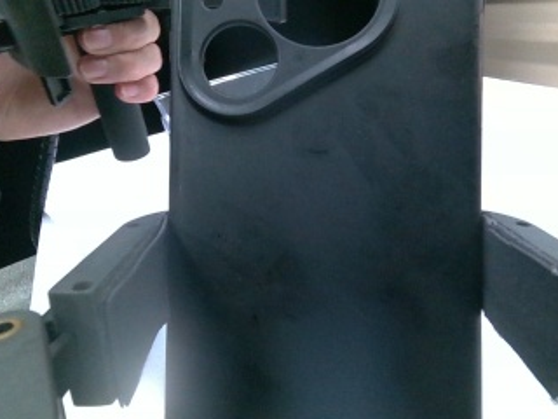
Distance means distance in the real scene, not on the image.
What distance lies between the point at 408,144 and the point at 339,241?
0.025m

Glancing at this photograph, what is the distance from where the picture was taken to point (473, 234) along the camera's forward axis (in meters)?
0.081

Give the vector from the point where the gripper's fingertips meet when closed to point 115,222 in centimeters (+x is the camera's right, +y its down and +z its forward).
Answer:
(-15.2, 0.5, 21.8)

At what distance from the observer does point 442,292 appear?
8.1 cm

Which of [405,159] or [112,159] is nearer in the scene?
[405,159]

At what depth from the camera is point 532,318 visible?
0.069 meters

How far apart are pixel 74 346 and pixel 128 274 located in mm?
13

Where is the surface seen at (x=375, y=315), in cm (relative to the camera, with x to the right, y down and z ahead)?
(2.1, 2.2, 8.0)

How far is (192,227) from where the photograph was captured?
0.080 m

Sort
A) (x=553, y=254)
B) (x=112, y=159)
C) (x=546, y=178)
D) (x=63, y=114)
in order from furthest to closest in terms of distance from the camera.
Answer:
1. (x=112, y=159)
2. (x=546, y=178)
3. (x=63, y=114)
4. (x=553, y=254)

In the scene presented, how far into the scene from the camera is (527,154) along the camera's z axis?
1.013ft

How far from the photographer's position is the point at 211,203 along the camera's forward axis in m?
0.079

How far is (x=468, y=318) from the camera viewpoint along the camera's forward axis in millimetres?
82

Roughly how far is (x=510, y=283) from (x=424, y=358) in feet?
0.078

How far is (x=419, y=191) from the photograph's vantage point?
0.080 metres

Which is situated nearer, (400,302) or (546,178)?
(400,302)

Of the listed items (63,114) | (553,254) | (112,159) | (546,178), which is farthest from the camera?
(112,159)

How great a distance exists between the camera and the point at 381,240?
0.262 ft

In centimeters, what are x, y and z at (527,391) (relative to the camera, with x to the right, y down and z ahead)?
(10.3, 7.5, 15.3)

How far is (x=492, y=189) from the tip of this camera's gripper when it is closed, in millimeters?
220

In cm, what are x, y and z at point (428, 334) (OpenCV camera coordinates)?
(3.2, 2.7, 8.1)

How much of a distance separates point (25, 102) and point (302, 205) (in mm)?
214

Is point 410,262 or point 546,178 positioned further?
point 546,178

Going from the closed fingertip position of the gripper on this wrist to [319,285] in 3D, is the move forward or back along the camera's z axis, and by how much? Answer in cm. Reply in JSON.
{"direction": "back", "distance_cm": 3.2}

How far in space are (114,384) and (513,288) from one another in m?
0.075

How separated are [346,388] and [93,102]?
218mm

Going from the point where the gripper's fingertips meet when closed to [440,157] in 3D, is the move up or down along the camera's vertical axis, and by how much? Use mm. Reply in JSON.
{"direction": "up", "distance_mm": 17}
